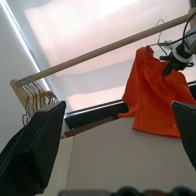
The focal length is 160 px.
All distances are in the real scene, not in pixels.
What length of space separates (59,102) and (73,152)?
57.1 cm

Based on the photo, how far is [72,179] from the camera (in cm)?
50.0

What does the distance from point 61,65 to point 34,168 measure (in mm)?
642

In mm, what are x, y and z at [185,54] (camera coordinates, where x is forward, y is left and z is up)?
(477, -267, 135)

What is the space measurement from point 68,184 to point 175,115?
482mm

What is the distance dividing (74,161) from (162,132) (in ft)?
1.077

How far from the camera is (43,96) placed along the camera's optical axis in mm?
698

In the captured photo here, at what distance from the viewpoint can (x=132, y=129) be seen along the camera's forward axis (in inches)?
24.11

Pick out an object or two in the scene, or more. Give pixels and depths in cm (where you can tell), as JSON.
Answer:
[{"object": "wooden rail", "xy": [107, 48], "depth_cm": 67.1}, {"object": "wire hanger", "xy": [161, 32]}]

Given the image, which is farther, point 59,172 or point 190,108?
point 59,172

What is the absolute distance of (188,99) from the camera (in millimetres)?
532

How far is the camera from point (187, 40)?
0.451 meters

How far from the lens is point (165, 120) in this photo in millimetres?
553

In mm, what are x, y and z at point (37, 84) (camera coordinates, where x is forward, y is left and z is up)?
(693, 261, 57)

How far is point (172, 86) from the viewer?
22.08 inches

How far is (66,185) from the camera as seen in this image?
1.589 feet

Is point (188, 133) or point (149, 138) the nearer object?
point (188, 133)

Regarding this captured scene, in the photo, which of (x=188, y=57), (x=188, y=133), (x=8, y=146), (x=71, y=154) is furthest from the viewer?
(x=71, y=154)
